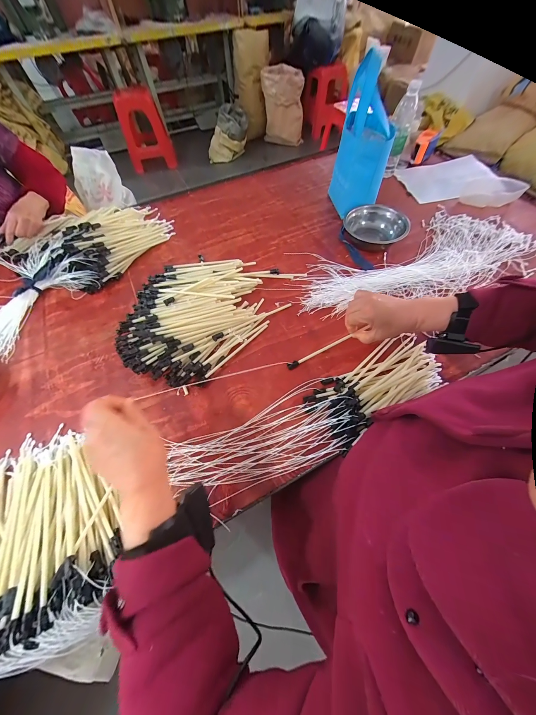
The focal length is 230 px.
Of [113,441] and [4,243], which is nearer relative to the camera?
[113,441]

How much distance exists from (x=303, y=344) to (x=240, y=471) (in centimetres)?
26.9

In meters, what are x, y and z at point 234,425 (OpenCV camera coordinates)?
(-0.060, 0.122, 0.419)

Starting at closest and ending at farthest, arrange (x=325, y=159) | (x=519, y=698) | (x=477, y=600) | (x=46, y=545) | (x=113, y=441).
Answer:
(x=519, y=698) < (x=477, y=600) < (x=113, y=441) < (x=46, y=545) < (x=325, y=159)

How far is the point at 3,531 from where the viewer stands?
1.090ft

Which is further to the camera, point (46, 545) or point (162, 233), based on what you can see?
point (162, 233)

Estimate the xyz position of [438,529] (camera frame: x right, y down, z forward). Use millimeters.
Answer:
(89, 90, 122)

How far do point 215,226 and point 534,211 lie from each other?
0.944 m

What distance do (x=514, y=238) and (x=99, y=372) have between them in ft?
3.469

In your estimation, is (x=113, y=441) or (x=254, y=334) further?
(x=254, y=334)

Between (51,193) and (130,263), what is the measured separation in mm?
446

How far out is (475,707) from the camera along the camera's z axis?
79 mm

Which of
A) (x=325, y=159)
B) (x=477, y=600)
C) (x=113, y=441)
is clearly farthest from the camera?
(x=325, y=159)

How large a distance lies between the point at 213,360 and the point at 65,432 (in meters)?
0.291

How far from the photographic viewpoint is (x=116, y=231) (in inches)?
24.96

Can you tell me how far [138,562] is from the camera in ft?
0.686

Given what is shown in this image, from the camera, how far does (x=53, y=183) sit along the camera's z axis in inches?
29.51

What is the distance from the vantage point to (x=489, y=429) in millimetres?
186

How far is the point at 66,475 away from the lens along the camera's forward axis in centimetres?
36.6

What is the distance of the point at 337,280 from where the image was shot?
0.570 meters

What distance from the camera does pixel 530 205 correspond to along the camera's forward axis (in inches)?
27.49

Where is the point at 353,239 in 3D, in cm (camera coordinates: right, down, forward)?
(22.6, -31.0, 61.4)

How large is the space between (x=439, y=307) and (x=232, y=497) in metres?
0.452
